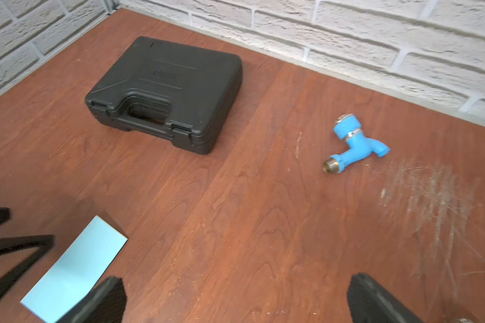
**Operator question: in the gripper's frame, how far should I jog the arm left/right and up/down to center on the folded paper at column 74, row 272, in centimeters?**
You'd move 22.9 centimeters left and 18.8 centimeters down.

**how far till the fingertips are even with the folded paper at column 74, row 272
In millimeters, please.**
157 millimeters or so.

